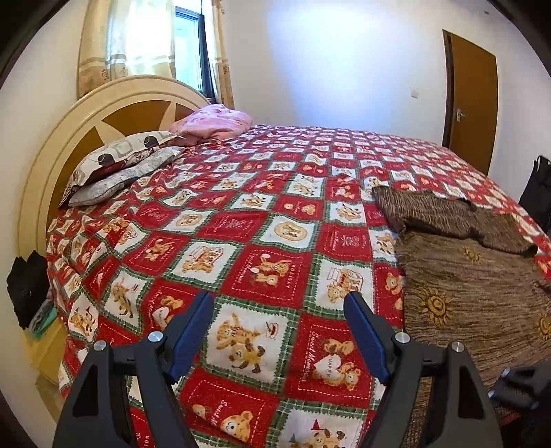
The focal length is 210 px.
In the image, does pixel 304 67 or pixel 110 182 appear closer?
pixel 110 182

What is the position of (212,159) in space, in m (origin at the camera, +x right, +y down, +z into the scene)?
(-0.251, -0.303, 0.750)

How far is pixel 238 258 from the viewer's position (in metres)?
0.28

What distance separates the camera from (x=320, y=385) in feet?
0.51

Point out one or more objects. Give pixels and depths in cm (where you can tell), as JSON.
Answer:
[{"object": "brown knit sweater", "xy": [475, 286]}, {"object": "round headboard", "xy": [69, 138]}, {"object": "black bag", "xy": [537, 193]}, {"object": "bedspread", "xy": [262, 224], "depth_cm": 34.5}, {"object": "brown door", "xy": [472, 100]}]

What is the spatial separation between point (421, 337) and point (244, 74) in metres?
2.63

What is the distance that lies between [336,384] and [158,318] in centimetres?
20.1

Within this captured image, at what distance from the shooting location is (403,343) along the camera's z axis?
0.07 meters

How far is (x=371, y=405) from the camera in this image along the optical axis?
0.433 ft

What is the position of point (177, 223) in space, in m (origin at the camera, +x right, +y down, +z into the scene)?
(-0.183, -0.026, 0.361)

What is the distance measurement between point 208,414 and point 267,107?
2529 millimetres

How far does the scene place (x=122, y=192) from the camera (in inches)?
21.81

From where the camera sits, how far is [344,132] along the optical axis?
1208mm

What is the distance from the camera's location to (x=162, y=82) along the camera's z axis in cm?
95.6

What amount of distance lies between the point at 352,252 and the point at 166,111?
1.45 meters

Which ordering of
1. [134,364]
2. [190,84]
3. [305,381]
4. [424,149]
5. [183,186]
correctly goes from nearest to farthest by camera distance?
1. [134,364]
2. [305,381]
3. [183,186]
4. [424,149]
5. [190,84]

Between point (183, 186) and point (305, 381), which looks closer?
point (305, 381)

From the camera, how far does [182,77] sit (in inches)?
51.02
